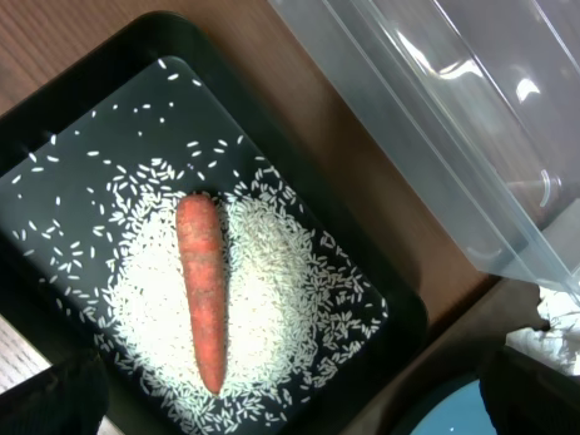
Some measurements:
What is the distance between the camera and the carrot at [197, 218], in millimetres? Digits only.

253

In this image, is the carrot at [197, 218] narrower than 9.4 mm? True or false?

false

Next: overall length of the carrot at [197, 218]. Answer in millimetres. Digits only.

130

